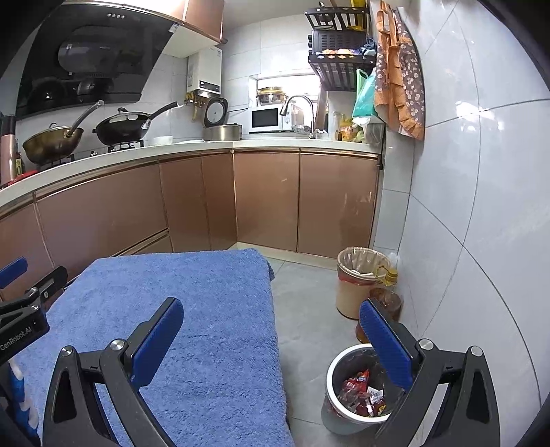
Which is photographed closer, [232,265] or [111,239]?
[232,265]

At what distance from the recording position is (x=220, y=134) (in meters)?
1.308

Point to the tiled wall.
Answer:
(463, 206)

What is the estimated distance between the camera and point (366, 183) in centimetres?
103.4

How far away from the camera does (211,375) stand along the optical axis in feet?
0.819

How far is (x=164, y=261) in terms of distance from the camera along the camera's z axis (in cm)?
53.8

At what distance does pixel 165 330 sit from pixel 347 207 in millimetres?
1172

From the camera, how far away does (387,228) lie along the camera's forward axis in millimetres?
921

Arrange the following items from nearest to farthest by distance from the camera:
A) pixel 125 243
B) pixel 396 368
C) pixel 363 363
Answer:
pixel 396 368
pixel 363 363
pixel 125 243

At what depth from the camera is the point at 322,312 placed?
0.988m

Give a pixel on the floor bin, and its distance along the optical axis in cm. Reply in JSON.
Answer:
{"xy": [335, 364], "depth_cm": 45.2}

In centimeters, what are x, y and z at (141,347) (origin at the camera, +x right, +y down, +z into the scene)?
(-5.1, 4.3, 6.4)

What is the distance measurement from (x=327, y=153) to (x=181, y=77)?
1363 millimetres

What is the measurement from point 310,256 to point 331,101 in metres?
1.210

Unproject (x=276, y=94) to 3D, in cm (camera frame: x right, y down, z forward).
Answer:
(4.5, -125.4, 151.1)

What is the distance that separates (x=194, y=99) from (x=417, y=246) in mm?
1832

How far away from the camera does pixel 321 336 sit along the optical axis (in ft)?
2.779

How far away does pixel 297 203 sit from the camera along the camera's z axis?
4.071 feet

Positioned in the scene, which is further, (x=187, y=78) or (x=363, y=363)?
(x=187, y=78)
